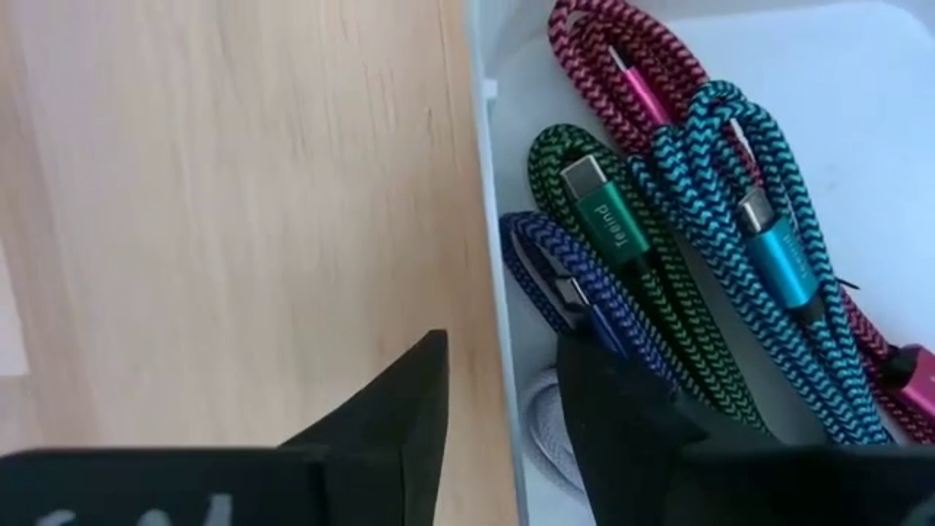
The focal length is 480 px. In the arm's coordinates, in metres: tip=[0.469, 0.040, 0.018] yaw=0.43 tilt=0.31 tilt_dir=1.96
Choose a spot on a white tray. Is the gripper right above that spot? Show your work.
White tray: pixel (829, 60)
Going straight down, the gripper lands at: (504, 333)
Error right in the image ≈ 0.082 m
Error up in the image ≈ 0.070 m
Image right, in the arm's axes = (cos(yaw), sin(yaw)) = (cos(0.43), sin(0.43)) = (0.909, 0.417)
Image up, in the arm's axes = (-sin(yaw), cos(yaw)) = (-0.417, 0.909)
Move = error right × image right + error up × image up = 0.082 × (0.909, 0.417) + 0.070 × (-0.417, 0.909) = (0.045, 0.098) m
Target = tip + move = (0.469, 0.040) + (0.045, 0.098) = (0.514, 0.138) m
Length of the move = √(0.045² + 0.098²) = 0.108 m
Lined up (within 0.02 m)? 0.108 ≥ 0.02, so no
